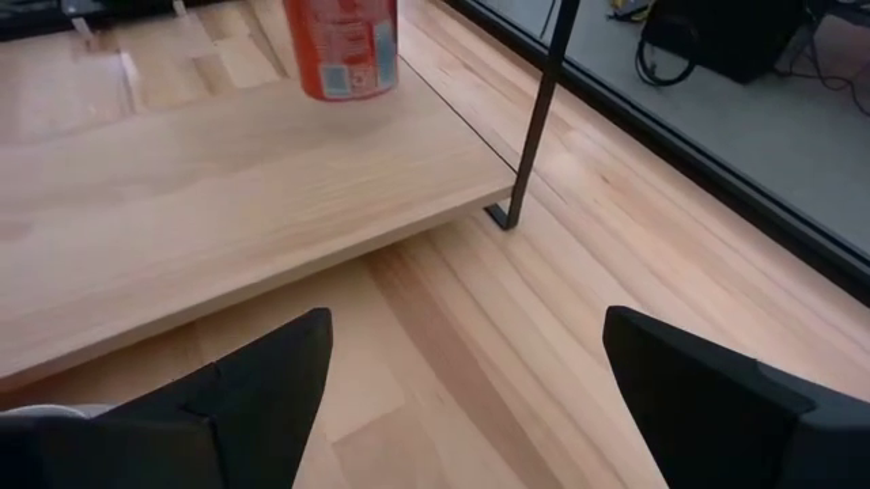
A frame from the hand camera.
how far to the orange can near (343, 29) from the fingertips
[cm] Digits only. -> 24.2
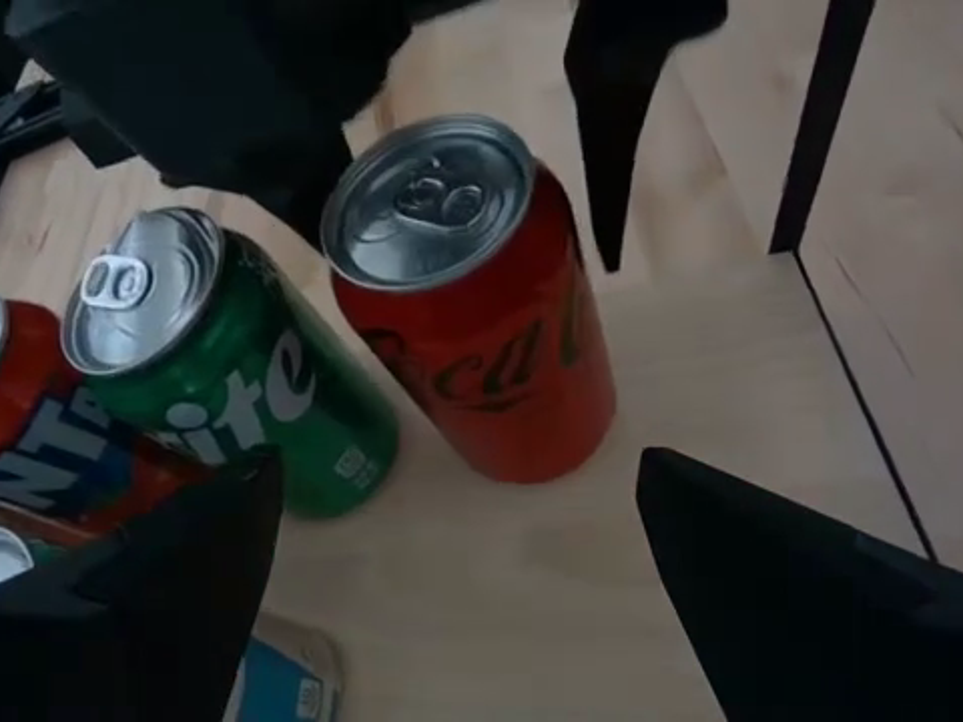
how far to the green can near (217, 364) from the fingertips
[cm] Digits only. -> 8.9
